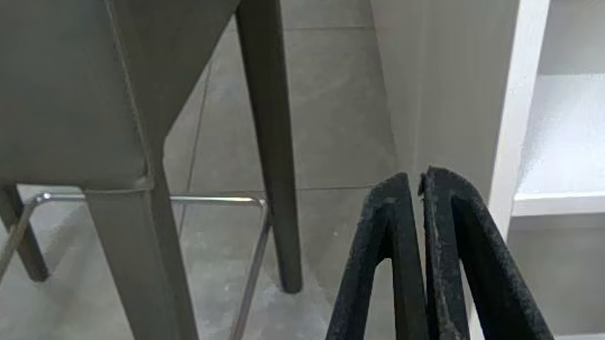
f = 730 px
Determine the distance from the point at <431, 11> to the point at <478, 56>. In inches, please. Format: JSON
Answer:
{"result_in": 10}
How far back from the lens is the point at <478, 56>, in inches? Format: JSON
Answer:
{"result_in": 20}
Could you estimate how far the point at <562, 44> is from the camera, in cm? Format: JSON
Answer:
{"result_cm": 66}
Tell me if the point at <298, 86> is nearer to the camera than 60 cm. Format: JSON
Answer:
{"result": false}
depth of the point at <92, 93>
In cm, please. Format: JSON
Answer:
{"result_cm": 38}
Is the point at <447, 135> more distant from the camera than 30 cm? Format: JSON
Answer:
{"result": true}
